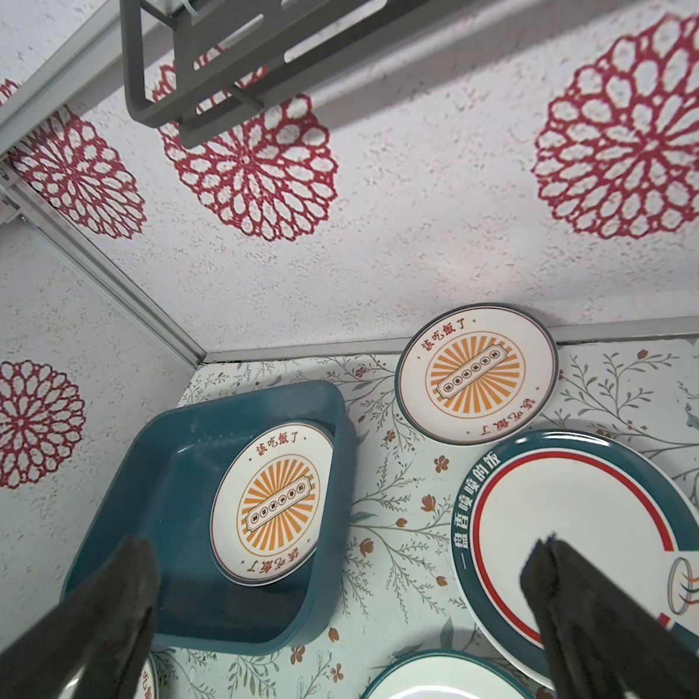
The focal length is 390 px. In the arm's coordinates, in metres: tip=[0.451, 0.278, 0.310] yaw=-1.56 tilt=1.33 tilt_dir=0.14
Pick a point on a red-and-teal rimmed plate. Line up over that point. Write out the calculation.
Red-and-teal rimmed plate: at (574, 486)
Spot straight below the gripper: below the picture
Offset right in the picture ≈ 0.071 m
Offset up in the picture ≈ 0.131 m
Picture right, in the arm's axes = (cos(yaw), sin(yaw)) = (cos(-1.56), sin(-1.56)) = (0.011, -1.000)
Picture up, in the arm's axes = (-sin(yaw), cos(yaw)) = (1.000, 0.011)
Move = offset right × picture right + offset up × picture up = 0.071 × (0.011, -1.000) + 0.131 × (1.000, 0.011) = (0.132, -0.070) m
New position = tip + move = (0.451, 0.278) + (0.132, -0.070) = (0.583, 0.208) m
Distance to move = √(0.132² + (-0.070)²) = 0.149 m
Already lined up (within 0.02 m)? 0.149 ≥ 0.02, so no
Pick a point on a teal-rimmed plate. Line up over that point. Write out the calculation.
Teal-rimmed plate: at (434, 673)
Spot straight below the gripper: below the picture
Offset right in the picture ≈ -0.074 m
Offset up in the picture ≈ 0.024 m
Picture right, in the arm's axes = (cos(yaw), sin(yaw)) = (cos(-1.56), sin(-1.56)) = (0.011, -1.000)
Picture up, in the arm's axes = (-sin(yaw), cos(yaw)) = (1.000, 0.011)
Move = offset right × picture right + offset up × picture up = -0.074 × (0.011, -1.000) + 0.024 × (1.000, 0.011) = (0.023, 0.074) m
New position = tip + move = (0.451, 0.278) + (0.023, 0.074) = (0.474, 0.352) m
Distance to move = √(0.023² + 0.074²) = 0.077 m
Already lined up (within 0.02 m)? 0.077 ≥ 0.02, so no
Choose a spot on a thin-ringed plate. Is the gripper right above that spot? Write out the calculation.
Thin-ringed plate: at (477, 367)
Spot straight below the gripper: below the picture
Offset right in the picture ≈ 0.026 m
Offset up in the picture ≈ 0.277 m
Picture right, in the arm's axes = (cos(yaw), sin(yaw)) = (cos(-1.56), sin(-1.56)) = (0.011, -1.000)
Picture up, in the arm's axes = (-sin(yaw), cos(yaw)) = (1.000, 0.011)
Move = offset right × picture right + offset up × picture up = 0.026 × (0.011, -1.000) + 0.277 × (1.000, 0.011) = (0.277, -0.023) m
New position = tip + move = (0.451, 0.278) + (0.277, -0.023) = (0.728, 0.255) m
Distance to move = √(0.277² + (-0.023)²) = 0.278 m
Lined up (within 0.02 m)? 0.278 ≥ 0.02, so no
